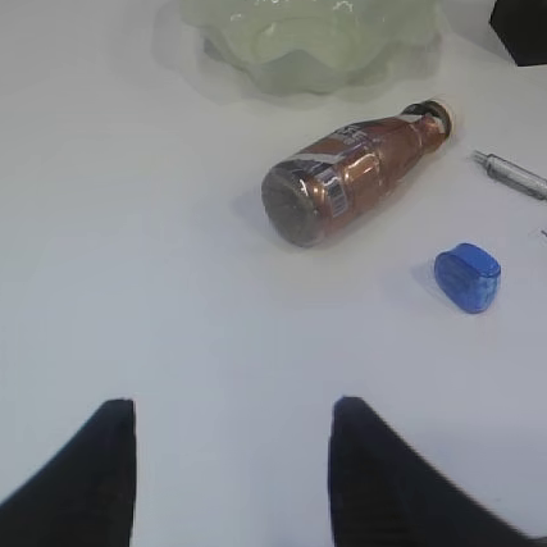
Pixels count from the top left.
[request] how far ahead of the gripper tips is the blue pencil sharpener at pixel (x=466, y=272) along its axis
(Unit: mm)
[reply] 256
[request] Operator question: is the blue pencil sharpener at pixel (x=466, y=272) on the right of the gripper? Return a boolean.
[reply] true
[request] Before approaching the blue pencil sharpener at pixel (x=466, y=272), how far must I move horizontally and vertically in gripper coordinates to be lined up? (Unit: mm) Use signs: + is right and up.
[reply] [144, -60]
